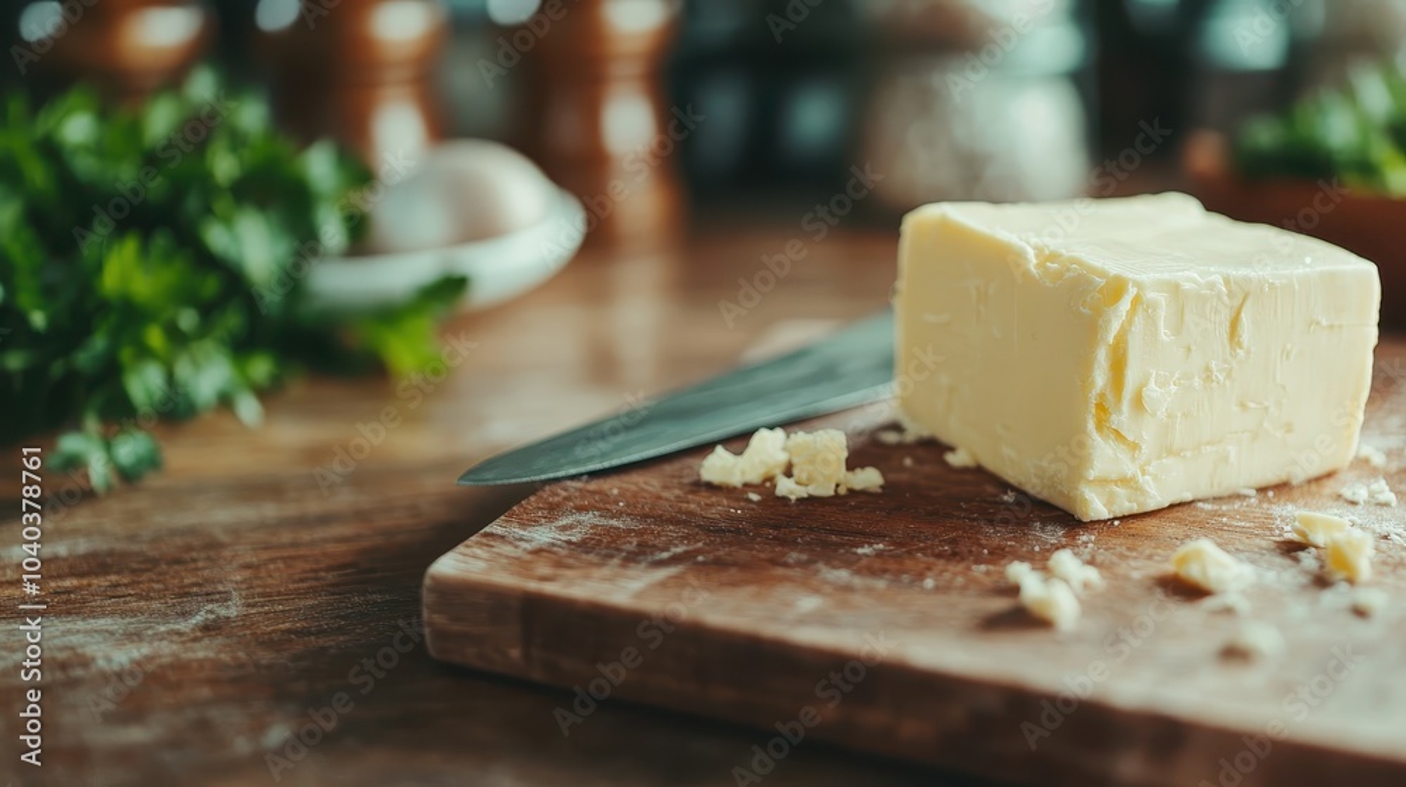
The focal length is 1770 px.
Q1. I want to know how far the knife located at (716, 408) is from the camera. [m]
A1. About 0.486 m

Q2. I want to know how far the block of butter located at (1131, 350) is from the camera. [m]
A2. About 0.417 m

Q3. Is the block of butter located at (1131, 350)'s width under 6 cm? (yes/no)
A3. No

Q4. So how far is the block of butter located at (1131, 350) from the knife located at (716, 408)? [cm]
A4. About 12.0 cm

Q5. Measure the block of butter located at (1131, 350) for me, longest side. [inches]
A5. About 4.6 in

